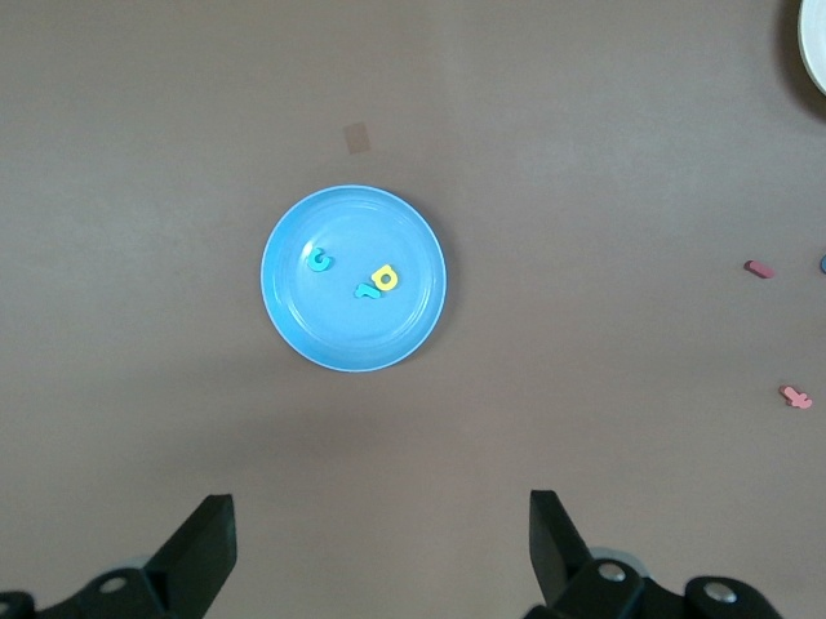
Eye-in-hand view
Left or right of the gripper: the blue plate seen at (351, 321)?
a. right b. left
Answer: b. left
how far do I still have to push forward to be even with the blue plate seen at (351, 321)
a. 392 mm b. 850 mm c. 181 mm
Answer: a. 392 mm
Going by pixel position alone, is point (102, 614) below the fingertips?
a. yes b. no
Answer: a. yes
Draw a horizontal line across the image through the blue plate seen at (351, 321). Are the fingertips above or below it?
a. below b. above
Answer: a. below
